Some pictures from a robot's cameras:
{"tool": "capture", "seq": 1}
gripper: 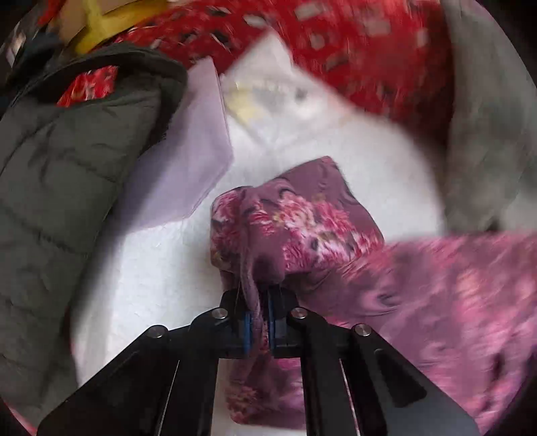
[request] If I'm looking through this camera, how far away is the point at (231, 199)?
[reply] 10.7 centimetres.
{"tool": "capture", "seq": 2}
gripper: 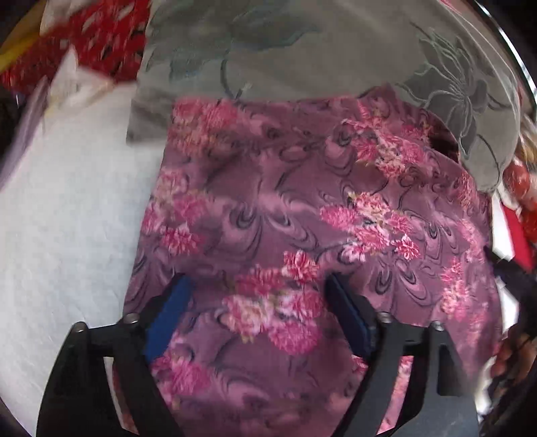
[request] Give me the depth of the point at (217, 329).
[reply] Around 9.2 centimetres.
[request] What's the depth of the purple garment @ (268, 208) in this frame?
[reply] Estimated at 12.2 centimetres.
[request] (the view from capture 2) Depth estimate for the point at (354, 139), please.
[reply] 13.6 centimetres.
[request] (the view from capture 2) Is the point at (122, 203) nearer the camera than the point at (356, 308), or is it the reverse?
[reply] The nearer one is the point at (356, 308).
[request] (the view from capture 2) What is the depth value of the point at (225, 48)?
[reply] The point at (225, 48) sits about 11.5 centimetres away.
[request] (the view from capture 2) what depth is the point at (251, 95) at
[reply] Maybe 13.8 centimetres.
